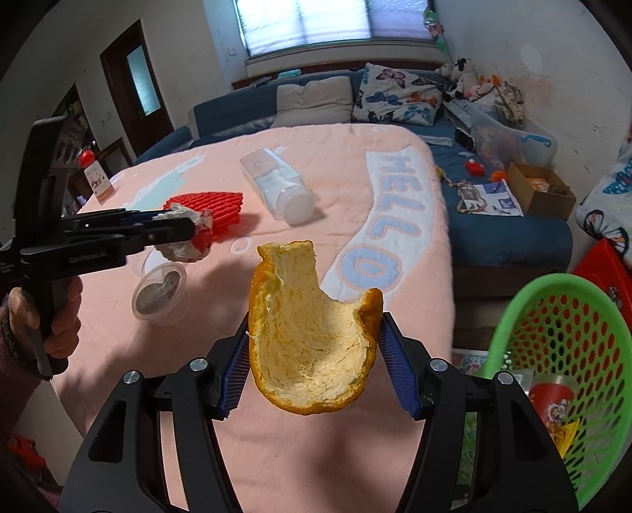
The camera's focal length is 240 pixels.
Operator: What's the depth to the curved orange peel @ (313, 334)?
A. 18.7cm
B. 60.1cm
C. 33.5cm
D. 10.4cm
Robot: D.
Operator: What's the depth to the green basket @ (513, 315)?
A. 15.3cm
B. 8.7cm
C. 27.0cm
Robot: A.
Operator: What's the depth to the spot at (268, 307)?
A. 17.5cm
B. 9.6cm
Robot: B.
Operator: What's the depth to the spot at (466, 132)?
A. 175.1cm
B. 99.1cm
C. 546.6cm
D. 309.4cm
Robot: B.
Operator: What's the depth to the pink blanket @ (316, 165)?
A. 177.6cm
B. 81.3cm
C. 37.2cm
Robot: C.
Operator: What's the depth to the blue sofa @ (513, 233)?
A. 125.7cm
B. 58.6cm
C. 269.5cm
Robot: B.
